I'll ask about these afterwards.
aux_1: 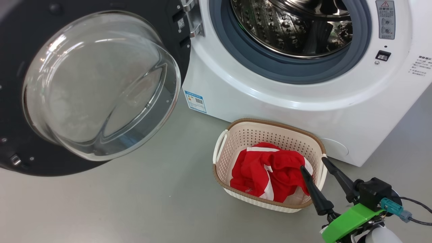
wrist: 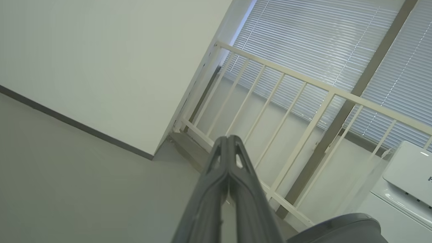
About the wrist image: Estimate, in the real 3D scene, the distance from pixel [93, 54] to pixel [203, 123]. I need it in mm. roughly 835 millimeters
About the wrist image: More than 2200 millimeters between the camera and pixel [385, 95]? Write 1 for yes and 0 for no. 0
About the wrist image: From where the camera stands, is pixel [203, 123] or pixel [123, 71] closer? pixel [123, 71]
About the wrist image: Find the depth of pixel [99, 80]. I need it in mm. roughly 1192 millimeters
